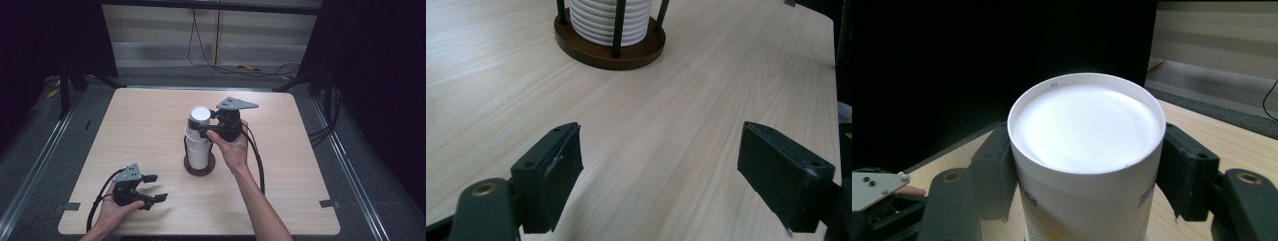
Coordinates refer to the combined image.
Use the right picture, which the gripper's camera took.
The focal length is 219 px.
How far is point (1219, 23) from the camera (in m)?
1.303
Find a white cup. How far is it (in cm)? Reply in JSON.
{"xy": [1085, 124], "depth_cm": 8.0}
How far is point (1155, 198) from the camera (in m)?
0.300
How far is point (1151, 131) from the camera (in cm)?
7.5
